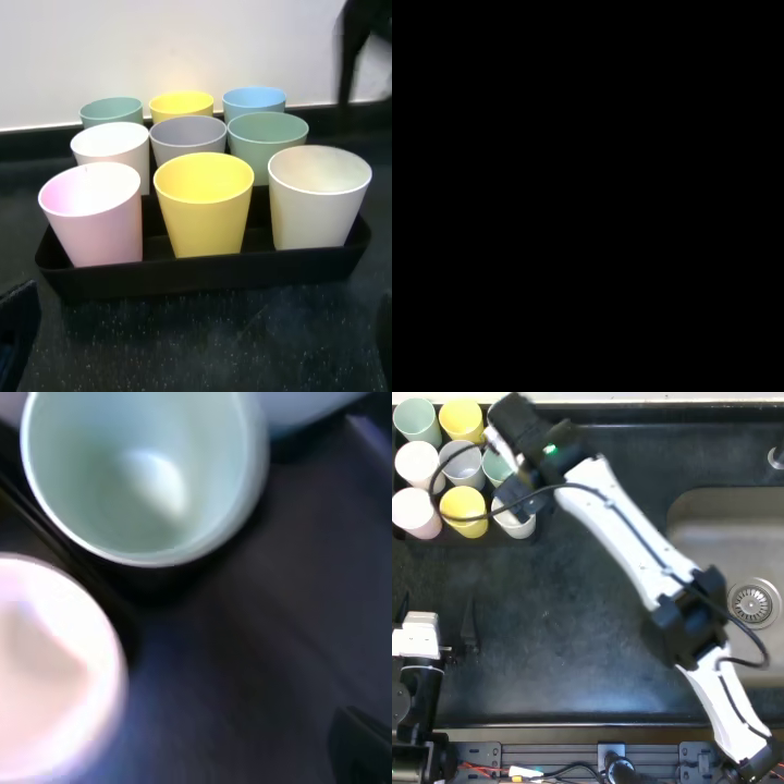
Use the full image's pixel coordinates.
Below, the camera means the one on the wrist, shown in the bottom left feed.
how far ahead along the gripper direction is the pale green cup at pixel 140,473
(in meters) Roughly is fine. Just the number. 0.14
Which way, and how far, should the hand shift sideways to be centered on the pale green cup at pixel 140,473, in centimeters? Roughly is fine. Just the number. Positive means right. -1
